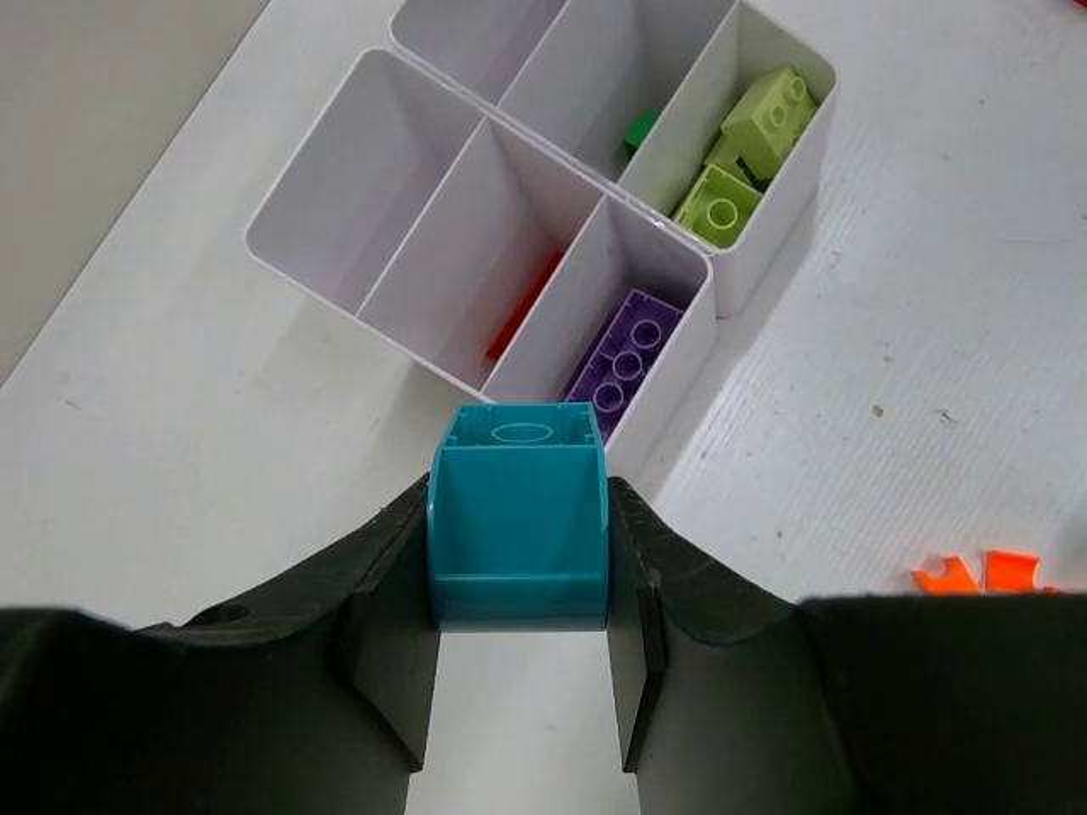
To be placed on the white divided tray at (462, 160), does the purple brick at (617, 365) have to go down or up in the frame?

up

Is the width of the teal plastic brick at (518, 476) greater than 2 inches?

nope

If the robot picked up the purple brick at (617, 365) and set it down at the teal plastic brick at (518, 476), would the object move farther from the camera or closer to the camera?

closer

Destination is the white divided tray at (462, 160). Moving the teal plastic brick at (518, 476) there: closer to the camera or farther from the camera?

farther

In image coordinates, must the teal plastic brick at (518, 476) move up or down to reach the white divided tray at (462, 160)?

up

